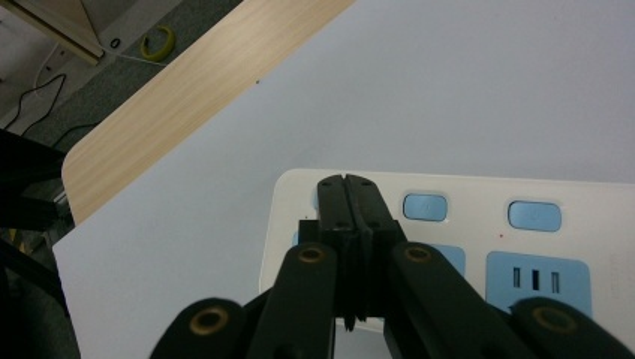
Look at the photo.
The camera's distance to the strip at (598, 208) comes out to 12 cm.
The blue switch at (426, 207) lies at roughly 14 cm from the camera.
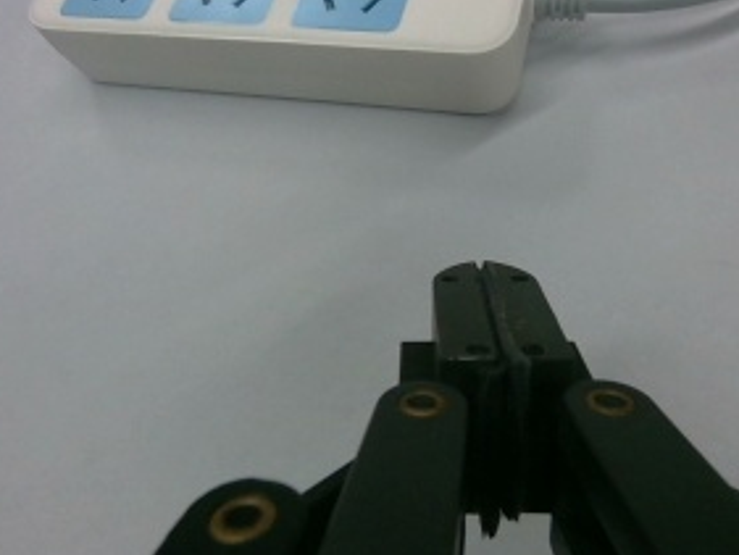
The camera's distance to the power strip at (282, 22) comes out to 17 cm.
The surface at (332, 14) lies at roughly 17 cm from the camera.
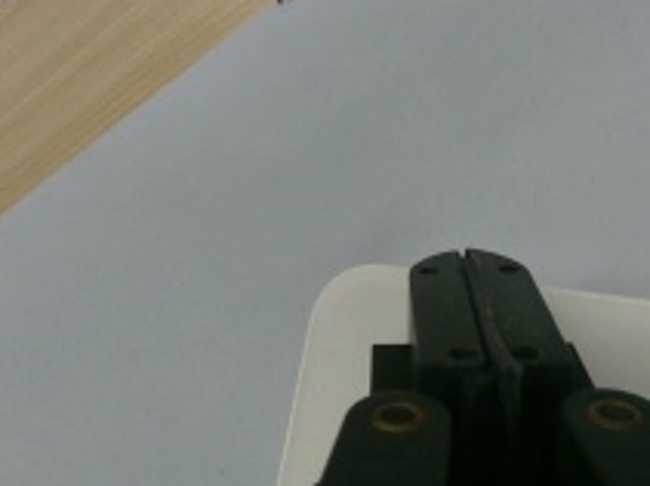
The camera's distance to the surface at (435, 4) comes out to 16 cm.
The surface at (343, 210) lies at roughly 16 cm from the camera.
